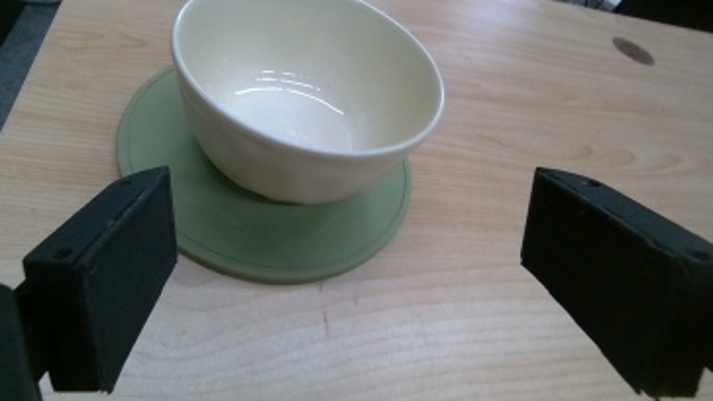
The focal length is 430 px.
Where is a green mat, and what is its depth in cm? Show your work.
Location: (258, 234)
Edges: (117, 139), (384, 243)
Size in pixels = sqrt((384 - 117)**2 + (243 - 139)**2) = 287 px
True size ~ 14.1 cm
Distance = focal length * true size / size in pixels = 430 * 14.1 / 287 = 21.1 cm
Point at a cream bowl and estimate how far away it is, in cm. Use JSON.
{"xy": [309, 87], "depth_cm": 24.8}
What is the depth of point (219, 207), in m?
0.199
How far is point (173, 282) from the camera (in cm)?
17.6
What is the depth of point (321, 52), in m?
0.240
